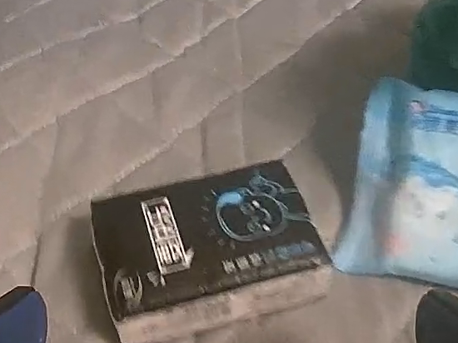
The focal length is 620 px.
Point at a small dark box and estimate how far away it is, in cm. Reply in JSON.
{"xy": [197, 254], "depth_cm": 18.5}
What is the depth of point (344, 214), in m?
0.22
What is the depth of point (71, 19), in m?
0.32
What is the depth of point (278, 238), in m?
0.19
